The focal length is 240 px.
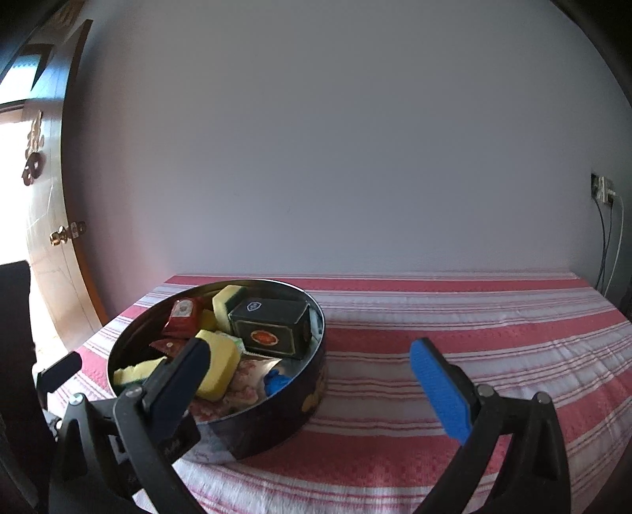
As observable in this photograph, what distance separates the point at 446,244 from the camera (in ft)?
1.63

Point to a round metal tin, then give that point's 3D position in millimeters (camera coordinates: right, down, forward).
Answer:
(300, 392), at (-7, 111, 200)

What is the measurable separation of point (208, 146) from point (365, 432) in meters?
0.64

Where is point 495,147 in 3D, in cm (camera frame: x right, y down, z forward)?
(43.0, -28.0, 37.8)

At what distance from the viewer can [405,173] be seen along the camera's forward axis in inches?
18.00

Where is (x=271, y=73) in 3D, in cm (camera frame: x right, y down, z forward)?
(-8.4, -44.0, 41.1)

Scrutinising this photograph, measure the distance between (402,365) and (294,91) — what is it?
1.813 ft

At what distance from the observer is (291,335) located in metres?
0.31

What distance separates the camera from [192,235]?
61.7cm

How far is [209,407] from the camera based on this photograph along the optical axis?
231mm

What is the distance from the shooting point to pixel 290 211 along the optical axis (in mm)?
541

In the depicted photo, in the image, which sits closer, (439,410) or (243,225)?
(439,410)

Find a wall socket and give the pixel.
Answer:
(602,190)

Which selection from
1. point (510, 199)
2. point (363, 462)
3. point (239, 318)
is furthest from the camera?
point (510, 199)

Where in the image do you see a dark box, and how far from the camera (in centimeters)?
(273, 328), 31.1 centimeters

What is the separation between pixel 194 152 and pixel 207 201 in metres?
0.14

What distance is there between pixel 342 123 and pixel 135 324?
54.0cm

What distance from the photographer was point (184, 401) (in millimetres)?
75

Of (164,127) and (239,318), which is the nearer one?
(239,318)

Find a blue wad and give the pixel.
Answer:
[279, 382]

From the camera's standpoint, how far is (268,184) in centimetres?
52.5

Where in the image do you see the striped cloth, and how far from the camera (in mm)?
(474, 316), 348 mm
